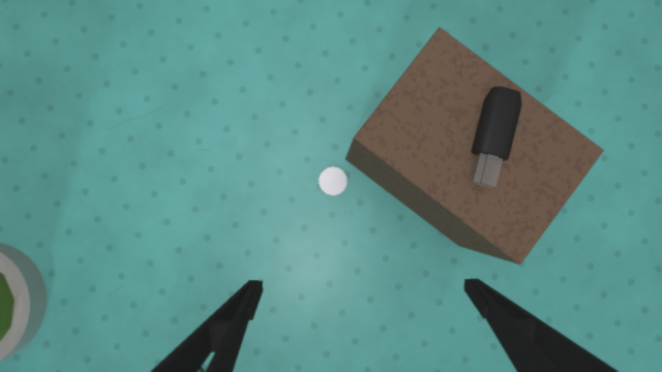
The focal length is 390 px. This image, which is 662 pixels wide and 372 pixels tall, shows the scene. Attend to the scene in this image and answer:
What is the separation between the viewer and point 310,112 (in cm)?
30.6

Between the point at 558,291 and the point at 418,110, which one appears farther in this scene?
the point at 558,291

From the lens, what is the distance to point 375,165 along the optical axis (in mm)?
236

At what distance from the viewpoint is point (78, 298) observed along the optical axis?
297 millimetres

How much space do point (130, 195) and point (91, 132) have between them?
2.28 inches

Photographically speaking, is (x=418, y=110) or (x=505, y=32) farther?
(x=505, y=32)

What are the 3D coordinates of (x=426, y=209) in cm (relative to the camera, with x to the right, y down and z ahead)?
(6.1, 1.5, 25.0)

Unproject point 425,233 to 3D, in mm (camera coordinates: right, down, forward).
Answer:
(73, 36, 302)

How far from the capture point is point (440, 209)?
0.22m

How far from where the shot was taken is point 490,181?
7.64 inches

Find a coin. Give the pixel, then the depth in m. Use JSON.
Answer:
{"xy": [333, 181], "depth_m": 0.301}

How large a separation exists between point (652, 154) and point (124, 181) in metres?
0.41

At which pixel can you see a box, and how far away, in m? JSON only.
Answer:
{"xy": [442, 159], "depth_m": 0.206}

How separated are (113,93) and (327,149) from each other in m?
0.17

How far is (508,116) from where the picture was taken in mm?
195

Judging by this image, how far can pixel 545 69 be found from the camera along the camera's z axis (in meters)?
0.31

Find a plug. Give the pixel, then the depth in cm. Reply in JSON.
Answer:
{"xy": [494, 134], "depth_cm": 19.5}

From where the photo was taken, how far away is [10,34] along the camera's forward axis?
1.005 ft

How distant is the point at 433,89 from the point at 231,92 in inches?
6.52
